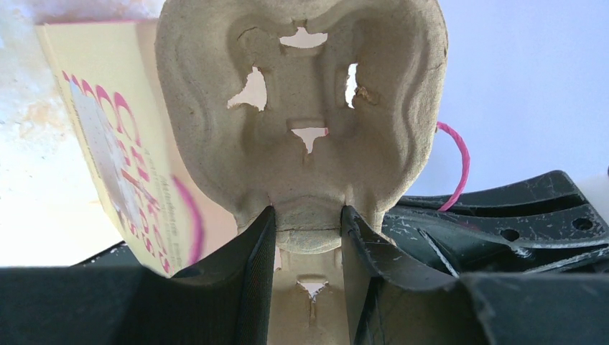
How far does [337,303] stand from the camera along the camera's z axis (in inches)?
6.60

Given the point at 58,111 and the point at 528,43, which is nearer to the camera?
the point at 58,111

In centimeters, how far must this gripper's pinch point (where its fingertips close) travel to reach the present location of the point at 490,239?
10.6

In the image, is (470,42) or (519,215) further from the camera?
(470,42)

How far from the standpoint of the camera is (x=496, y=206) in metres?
0.183

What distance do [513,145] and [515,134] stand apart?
2.3cm

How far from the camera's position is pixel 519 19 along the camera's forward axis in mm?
516

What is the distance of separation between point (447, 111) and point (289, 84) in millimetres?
615

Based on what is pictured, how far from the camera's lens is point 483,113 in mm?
615

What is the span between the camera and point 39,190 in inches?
12.71

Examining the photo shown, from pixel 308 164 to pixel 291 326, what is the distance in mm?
88

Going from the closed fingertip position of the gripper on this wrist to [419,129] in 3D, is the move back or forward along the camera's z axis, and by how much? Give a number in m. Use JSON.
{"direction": "back", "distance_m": 0.028}

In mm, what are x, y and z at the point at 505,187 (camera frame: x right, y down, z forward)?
(123, 9, 193)

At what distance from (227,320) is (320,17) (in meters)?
0.101

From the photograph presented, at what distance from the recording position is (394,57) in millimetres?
116

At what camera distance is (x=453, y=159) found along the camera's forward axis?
0.694 m

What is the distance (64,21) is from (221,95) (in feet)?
0.979

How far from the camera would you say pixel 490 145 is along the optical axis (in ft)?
2.066

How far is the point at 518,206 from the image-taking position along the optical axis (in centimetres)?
18.0

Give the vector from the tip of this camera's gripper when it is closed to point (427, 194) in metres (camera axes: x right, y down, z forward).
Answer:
(0.295, 0.035, 0.624)

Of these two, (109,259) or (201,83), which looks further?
(109,259)

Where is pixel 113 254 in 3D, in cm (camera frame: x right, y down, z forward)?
(-25.2, 10.4, 39.4)

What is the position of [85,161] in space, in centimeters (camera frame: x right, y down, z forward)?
(-25.2, -1.3, 34.5)

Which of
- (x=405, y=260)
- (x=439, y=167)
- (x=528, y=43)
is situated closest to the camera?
(x=405, y=260)

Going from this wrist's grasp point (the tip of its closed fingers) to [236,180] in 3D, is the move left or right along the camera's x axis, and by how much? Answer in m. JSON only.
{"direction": "left", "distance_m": 0.031}

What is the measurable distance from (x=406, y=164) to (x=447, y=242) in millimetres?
86

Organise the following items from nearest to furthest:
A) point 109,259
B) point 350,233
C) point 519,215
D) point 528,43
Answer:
point 350,233 → point 519,215 → point 109,259 → point 528,43
